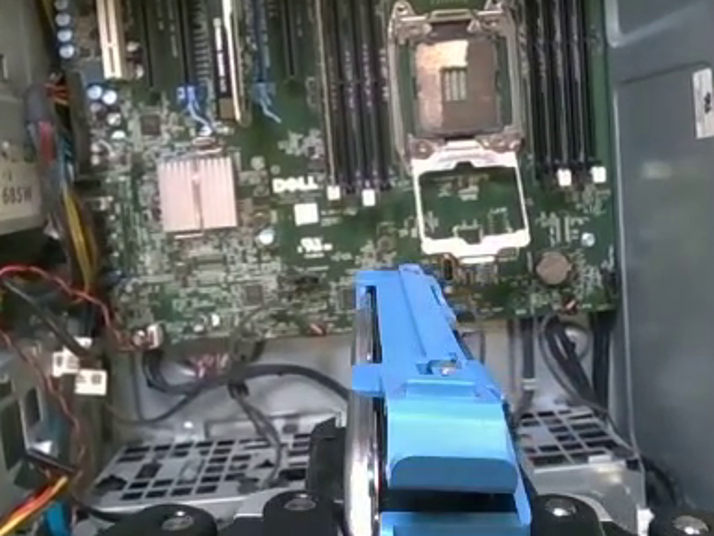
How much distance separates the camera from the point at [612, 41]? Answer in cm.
43 centimetres
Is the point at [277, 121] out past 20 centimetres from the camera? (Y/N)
Y
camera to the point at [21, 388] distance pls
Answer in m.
0.37 metres
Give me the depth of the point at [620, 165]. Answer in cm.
44 centimetres
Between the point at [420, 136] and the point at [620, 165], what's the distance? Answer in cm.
12 centimetres
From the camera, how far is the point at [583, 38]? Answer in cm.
44 centimetres
